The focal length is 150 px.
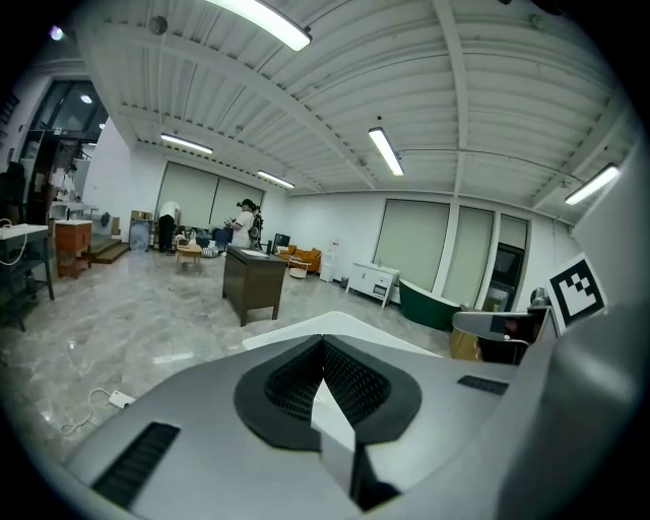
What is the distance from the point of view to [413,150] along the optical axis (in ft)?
5.716

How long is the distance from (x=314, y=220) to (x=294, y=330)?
4537 mm

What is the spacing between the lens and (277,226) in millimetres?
5678

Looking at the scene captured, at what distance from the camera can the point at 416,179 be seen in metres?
2.713

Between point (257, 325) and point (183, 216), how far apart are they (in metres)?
4.396

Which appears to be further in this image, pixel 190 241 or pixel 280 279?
pixel 190 241

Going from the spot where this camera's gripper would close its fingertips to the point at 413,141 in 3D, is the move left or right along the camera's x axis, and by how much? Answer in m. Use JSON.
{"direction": "right", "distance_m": 1.382}

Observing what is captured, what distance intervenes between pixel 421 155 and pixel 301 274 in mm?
3567

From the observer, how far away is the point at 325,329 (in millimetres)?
916

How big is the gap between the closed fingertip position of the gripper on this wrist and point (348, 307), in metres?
2.771

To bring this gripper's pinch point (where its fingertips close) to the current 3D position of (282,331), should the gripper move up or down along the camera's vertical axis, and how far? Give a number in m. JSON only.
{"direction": "down", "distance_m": 0.280}

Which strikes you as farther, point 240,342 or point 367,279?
point 367,279

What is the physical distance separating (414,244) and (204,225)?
19.234ft

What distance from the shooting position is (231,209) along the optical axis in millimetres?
4468

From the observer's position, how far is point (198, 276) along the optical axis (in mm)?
2302

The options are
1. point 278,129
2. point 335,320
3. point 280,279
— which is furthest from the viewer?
point 278,129

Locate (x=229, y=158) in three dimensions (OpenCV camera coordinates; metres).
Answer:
(-2.531, -2.891, 3.402)

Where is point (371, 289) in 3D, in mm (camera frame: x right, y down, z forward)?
(1099, 589, 3186)

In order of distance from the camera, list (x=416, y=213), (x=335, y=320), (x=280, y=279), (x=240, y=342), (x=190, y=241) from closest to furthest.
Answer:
(x=335, y=320) → (x=240, y=342) → (x=280, y=279) → (x=416, y=213) → (x=190, y=241)

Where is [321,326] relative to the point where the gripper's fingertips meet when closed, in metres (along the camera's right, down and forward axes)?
(-0.001, 0.337, 0.784)

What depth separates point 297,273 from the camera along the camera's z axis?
387.3cm

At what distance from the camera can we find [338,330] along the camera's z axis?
97.6 cm

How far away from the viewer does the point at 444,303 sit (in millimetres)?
2141

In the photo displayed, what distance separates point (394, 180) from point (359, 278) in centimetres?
243.6

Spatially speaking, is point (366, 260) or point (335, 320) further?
point (366, 260)

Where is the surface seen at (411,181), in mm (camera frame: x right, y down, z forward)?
(2025, -1808, 2863)

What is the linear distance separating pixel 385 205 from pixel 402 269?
1655mm
